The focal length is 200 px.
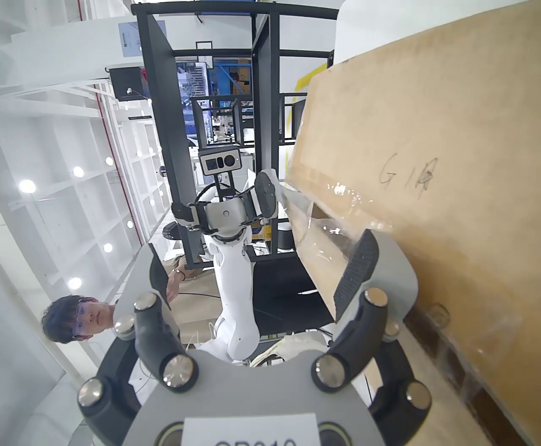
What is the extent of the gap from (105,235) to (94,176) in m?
1.236

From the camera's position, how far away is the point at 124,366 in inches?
2.71

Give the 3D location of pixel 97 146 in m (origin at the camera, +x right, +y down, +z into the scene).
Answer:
(-3.482, -1.704, 4.094)

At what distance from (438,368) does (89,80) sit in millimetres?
4202

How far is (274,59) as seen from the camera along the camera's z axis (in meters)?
0.554

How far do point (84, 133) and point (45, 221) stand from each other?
6.231ft

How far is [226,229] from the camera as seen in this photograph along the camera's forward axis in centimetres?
30.6

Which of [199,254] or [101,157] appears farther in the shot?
[101,157]

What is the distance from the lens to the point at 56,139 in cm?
322.3

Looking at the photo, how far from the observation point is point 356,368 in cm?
6.0

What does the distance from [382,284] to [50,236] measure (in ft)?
15.089

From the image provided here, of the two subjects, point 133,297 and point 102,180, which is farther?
point 102,180

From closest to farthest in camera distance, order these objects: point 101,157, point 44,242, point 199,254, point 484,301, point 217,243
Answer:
point 484,301, point 217,243, point 199,254, point 44,242, point 101,157

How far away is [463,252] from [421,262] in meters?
0.020

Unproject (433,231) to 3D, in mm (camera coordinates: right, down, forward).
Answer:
(74, 2, 87)

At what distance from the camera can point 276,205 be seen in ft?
0.821

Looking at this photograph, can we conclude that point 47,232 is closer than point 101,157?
Yes

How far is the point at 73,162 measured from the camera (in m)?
3.574

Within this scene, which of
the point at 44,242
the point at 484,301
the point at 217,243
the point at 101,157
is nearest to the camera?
the point at 484,301

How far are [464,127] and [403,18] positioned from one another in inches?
13.04

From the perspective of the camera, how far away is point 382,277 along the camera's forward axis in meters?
0.077

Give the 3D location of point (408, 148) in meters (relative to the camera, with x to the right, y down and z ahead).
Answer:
(0.071, -0.039, 0.097)

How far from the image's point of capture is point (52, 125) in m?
3.136
